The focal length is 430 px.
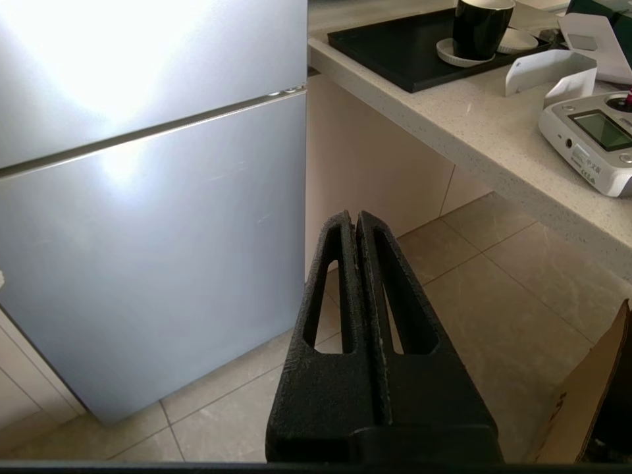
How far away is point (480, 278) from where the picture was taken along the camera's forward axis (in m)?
1.52

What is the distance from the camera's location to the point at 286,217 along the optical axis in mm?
996

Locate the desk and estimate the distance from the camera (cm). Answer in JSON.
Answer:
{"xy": [487, 145], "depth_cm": 57.6}

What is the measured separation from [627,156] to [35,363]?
1.15 meters

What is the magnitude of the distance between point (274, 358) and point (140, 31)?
0.96m

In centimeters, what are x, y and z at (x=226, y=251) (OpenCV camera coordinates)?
(-20.0, 3.0, 95.0)

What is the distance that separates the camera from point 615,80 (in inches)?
26.55

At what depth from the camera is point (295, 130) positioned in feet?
2.79

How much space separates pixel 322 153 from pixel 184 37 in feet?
1.62

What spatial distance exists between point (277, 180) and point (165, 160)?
24.9 centimetres

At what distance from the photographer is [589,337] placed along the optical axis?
1.36 metres

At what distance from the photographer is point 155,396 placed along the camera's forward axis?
114.1 cm

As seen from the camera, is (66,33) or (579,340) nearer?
(66,33)

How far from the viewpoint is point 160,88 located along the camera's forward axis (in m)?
0.65

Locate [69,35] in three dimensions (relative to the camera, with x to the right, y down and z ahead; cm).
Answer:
(-31.5, -25.7, 54.1)

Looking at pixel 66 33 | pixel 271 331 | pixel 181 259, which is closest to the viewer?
pixel 66 33

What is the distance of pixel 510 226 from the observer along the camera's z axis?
5.592ft

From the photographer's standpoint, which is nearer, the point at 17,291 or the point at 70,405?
the point at 17,291
